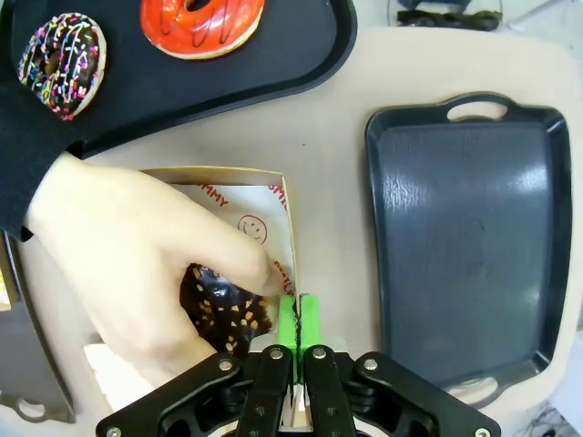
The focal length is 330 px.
From the camera, how far is the surface at <167, 334>?
15.1 centimeters
What's the depth of the surface at <213, 73> in this frame?
32.5 centimeters
How far away from the viewer does the surface at <97, 77> sit?
30.8 centimeters
Depth reading at the surface at <367, 147>?
31.4 centimeters
How far into the scene is the surface at <310, 96>, counting from the camera?
33.3 centimeters
What is the distance between the surface at <167, 334> and the surface at <436, 299>, measured point to point?
32.4 centimeters
What's the spatial distance between the surface at <73, 407> and the surface at <97, 77>?
50.9 centimeters
